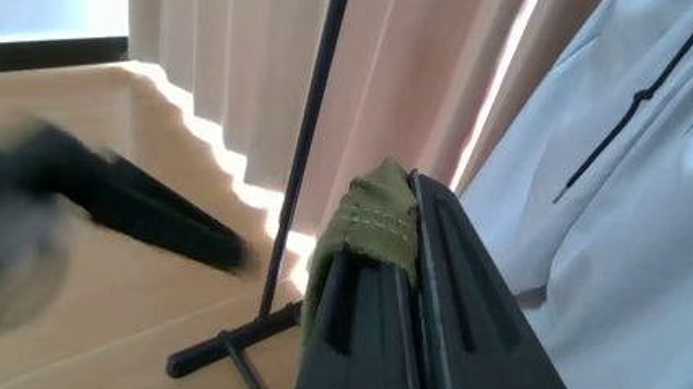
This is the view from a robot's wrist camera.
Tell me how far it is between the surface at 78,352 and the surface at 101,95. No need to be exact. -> 951 mm
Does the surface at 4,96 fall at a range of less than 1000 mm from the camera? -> no
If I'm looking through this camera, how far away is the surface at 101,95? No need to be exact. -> 1670 mm
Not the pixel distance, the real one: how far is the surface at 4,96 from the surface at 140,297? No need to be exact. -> 923 mm
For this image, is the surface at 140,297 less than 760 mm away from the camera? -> no
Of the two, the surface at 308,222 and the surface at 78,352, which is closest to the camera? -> the surface at 78,352
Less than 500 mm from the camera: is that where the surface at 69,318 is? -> no
